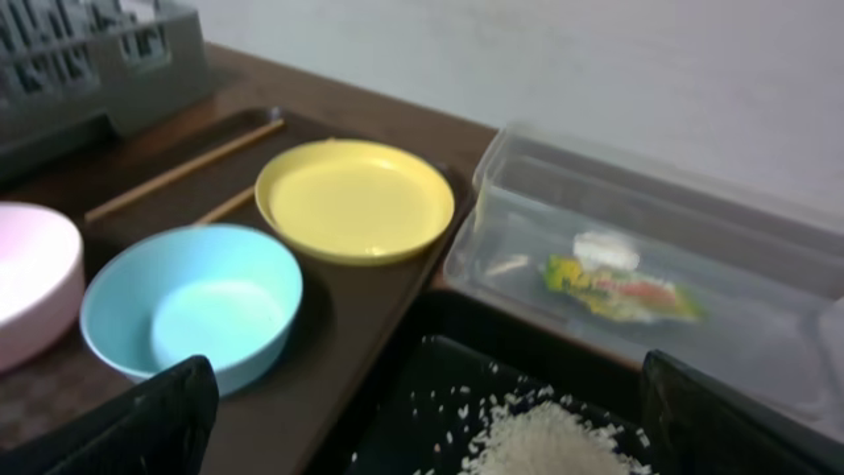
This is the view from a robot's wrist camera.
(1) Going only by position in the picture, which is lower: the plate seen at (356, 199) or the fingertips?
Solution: The fingertips.
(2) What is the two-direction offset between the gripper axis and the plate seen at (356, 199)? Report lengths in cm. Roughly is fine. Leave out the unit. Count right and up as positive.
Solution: (-6, -7)
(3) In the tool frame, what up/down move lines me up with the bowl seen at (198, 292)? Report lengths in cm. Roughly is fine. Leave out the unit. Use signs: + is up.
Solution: -9
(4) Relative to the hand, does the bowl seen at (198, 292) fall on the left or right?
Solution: left
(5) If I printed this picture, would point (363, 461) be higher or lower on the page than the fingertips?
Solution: Lower.
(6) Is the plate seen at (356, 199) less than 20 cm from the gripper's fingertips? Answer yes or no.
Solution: No.
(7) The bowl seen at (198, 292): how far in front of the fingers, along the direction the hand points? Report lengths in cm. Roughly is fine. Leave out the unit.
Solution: 18
